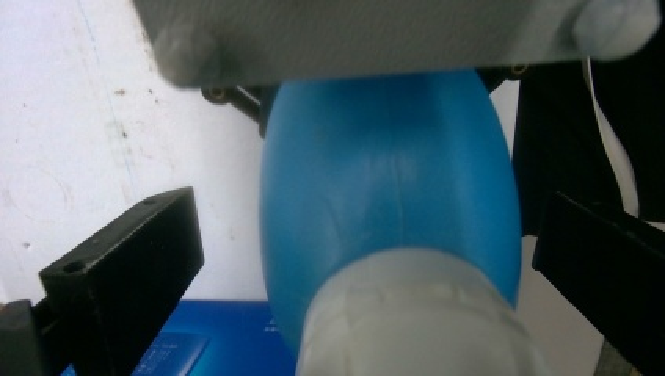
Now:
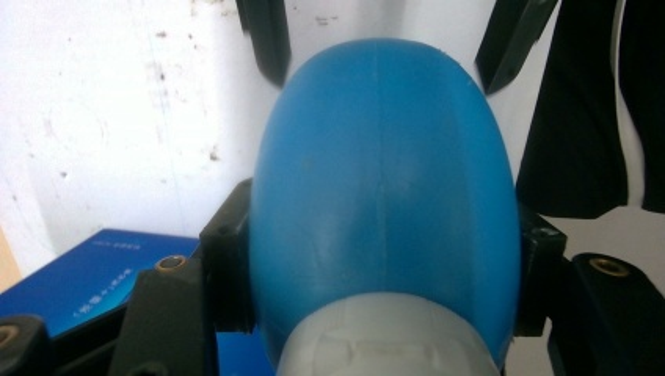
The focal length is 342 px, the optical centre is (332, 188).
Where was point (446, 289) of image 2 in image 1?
moved
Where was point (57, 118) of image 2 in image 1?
[16, 186]
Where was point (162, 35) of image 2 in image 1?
[121, 92]
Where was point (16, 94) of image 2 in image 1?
out of view
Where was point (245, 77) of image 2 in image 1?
[211, 128]
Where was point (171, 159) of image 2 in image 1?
hidden
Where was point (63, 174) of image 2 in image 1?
[26, 245]
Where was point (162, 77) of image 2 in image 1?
[124, 135]
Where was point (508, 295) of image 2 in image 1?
on the gripper
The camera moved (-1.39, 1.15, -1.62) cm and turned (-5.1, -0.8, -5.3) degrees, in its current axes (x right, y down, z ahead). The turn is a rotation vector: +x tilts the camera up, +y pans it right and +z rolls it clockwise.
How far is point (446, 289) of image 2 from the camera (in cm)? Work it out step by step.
Match in image 1: it moved, so can't triangulate
Estimated depth ≈ 6.6 cm
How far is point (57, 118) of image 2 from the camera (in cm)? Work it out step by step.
Match in image 1: (16, 186)
Lens distortion: small
With the camera's turn undone = (16, 186) rotated by (5.1, 0.8, 5.3) degrees = (25, 127)
Disparity in x = 25 - 57 = -32 px
Pixels from centre = 25 - 332 = -307 px
Depth = (focal length × move right - pixels from centre × move ahead) / disparity = (342 × (-1.39) - (-307) × (-1.62)) / (-32) = (-475.38 - 497.34) / (-32) = -972.72 / (-32) = 30.4 cm
